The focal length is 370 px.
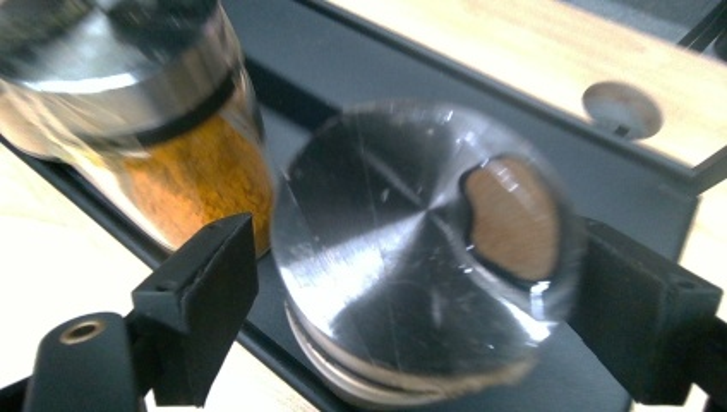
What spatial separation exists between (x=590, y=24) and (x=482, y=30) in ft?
0.277

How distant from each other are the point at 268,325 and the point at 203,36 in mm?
118

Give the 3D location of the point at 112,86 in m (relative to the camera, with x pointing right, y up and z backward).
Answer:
(-0.051, 0.025, -0.076)

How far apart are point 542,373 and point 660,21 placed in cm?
189.2

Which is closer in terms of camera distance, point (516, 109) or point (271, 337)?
point (271, 337)

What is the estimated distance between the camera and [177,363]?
0.214ft

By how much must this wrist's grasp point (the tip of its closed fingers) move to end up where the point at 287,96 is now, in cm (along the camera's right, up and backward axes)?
(-5.3, 7.0, -10.5)

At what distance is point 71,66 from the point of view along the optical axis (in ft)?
0.253

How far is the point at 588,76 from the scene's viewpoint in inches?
9.85

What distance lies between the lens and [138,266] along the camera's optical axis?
0.176m

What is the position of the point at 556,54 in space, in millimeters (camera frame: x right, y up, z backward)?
(136, 107, -260)

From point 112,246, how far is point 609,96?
304 mm

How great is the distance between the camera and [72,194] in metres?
0.187

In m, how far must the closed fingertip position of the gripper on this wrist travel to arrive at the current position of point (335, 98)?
0.129

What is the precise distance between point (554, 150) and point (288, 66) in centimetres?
16.3

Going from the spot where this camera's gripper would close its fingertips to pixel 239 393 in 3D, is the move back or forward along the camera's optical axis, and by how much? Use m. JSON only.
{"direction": "forward", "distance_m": 0.039}

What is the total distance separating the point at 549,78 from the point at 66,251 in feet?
0.974

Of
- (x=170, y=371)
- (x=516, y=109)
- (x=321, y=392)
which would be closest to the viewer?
(x=170, y=371)

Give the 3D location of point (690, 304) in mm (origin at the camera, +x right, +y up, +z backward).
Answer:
(57, -17, -64)

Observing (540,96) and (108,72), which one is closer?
(108,72)

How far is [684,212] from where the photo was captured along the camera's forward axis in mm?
192

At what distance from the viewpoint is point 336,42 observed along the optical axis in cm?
24.1

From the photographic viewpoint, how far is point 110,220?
0.182m

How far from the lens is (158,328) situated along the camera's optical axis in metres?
0.064

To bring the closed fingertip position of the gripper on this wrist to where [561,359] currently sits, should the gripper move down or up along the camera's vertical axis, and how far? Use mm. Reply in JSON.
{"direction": "down", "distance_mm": 60}

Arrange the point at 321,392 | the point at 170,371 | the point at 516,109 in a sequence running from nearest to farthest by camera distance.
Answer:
the point at 170,371 → the point at 321,392 → the point at 516,109

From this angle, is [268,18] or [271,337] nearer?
[271,337]
